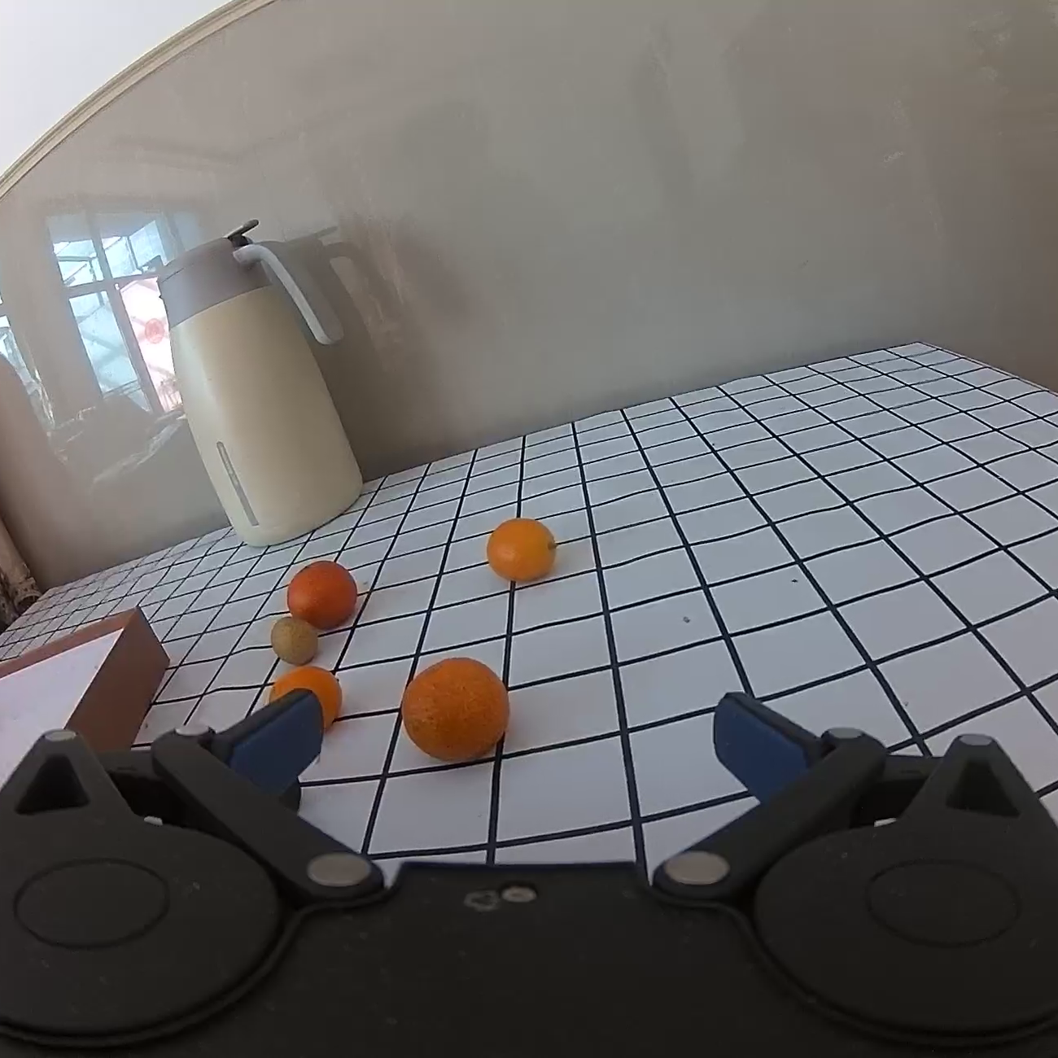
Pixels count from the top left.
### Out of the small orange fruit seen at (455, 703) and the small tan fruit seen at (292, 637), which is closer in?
That would be the small orange fruit.

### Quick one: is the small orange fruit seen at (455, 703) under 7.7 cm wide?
Yes.

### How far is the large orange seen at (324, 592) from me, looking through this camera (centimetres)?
Close to 33.0 cm.

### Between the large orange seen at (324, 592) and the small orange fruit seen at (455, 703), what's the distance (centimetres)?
About 15.4 cm.

